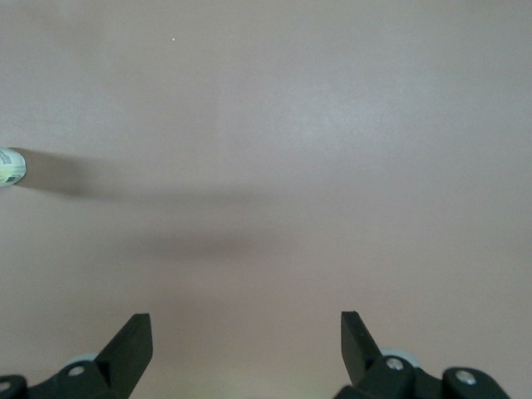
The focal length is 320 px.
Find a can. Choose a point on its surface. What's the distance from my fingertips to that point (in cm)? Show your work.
Where the fingertips would meet: pixel (246, 317), depth ~ 16.4 cm
Can: pixel (12, 161), depth ~ 58.7 cm
Ahead = object depth - fingertip depth = 58.7 - 16.4 = 42.3 cm
Right of the fingertips ~ -46.1 cm
Down from the fingertips ~ -13.2 cm
Total distance = sqrt(ahead**2 + right**2 + down**2) = sqrt(42.3**2 + (-46.1)**2 + (-13.2)**2) = 63.9 cm
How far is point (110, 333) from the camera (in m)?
0.68
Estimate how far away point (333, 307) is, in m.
0.65
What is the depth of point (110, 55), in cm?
58.8
